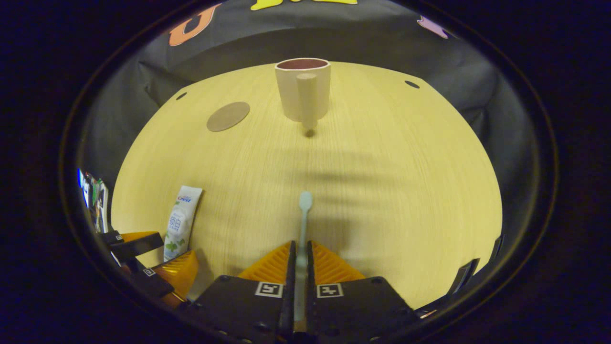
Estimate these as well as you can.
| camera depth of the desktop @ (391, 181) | 17.5 centimetres |
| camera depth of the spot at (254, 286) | 6.1 centimetres |
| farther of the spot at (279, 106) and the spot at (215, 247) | the spot at (279, 106) |
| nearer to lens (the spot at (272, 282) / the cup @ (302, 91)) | the spot at (272, 282) |
